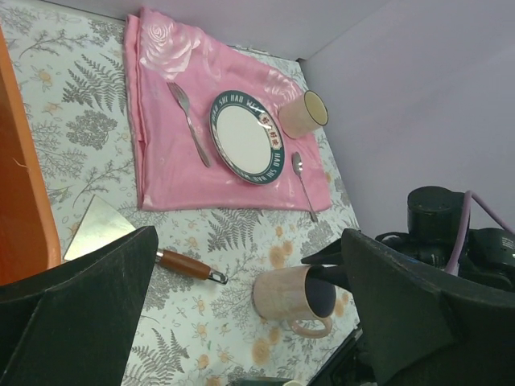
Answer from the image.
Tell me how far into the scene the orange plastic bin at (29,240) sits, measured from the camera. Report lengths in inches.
9.3 in

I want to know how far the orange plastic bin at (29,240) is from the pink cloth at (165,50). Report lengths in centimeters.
42.7 cm

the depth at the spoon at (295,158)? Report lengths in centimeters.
73.5 cm

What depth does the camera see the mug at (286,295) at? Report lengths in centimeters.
49.4 cm

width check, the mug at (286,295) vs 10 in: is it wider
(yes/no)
No

